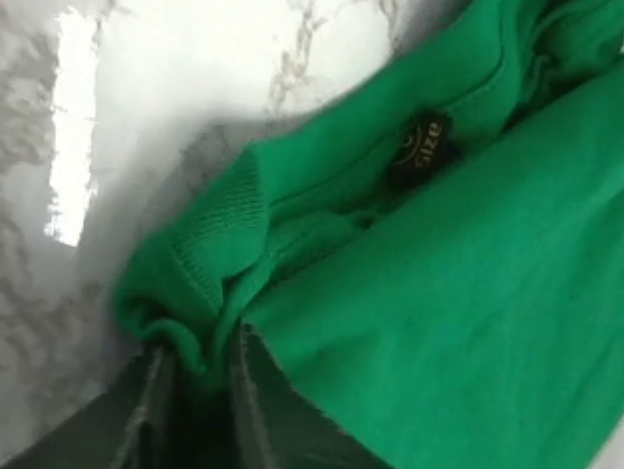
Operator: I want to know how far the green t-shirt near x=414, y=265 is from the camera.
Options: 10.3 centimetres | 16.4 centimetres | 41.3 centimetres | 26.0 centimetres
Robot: 16.4 centimetres
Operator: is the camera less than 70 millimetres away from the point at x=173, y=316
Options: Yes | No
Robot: No
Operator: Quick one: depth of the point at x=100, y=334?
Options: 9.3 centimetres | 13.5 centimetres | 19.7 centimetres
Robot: 13.5 centimetres
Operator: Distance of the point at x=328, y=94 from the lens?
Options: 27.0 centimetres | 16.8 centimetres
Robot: 16.8 centimetres
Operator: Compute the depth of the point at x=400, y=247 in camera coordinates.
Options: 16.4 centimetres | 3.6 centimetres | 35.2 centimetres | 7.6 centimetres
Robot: 16.4 centimetres
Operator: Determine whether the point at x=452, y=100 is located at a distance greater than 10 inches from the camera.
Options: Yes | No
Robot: No
